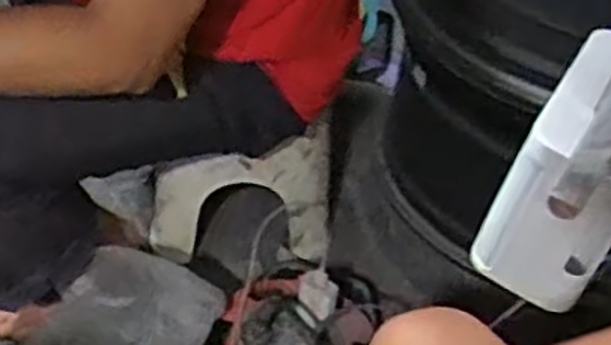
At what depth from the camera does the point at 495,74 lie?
95.0cm

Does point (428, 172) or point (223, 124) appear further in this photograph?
point (428, 172)

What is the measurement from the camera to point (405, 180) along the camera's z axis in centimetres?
120.2

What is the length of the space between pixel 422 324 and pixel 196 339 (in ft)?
1.214

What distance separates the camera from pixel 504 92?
95.9cm

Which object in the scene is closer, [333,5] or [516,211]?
[516,211]

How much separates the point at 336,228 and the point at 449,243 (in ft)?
0.488

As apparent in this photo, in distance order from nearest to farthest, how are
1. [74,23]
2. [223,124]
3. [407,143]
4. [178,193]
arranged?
[74,23] < [223,124] < [178,193] < [407,143]

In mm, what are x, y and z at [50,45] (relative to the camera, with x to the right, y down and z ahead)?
(-202, -100, 682)

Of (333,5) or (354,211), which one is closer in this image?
(333,5)

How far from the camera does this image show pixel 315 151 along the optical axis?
1.027m

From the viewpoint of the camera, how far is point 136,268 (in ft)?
3.092

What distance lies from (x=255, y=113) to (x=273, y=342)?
246 millimetres

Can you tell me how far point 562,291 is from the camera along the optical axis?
0.731 meters

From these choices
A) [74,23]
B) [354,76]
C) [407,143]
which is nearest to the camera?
[74,23]

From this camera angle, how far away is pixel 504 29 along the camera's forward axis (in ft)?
3.074

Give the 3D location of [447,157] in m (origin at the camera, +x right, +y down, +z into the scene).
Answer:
(0.181, -0.019, 1.111)

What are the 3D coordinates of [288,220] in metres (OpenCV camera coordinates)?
(-0.022, 0.061, 1.108)

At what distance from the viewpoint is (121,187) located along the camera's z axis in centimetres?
118.1

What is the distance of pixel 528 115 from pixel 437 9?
0.553ft

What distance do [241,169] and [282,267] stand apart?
126 millimetres

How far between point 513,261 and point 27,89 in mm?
425

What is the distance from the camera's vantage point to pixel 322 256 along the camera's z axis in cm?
113.1
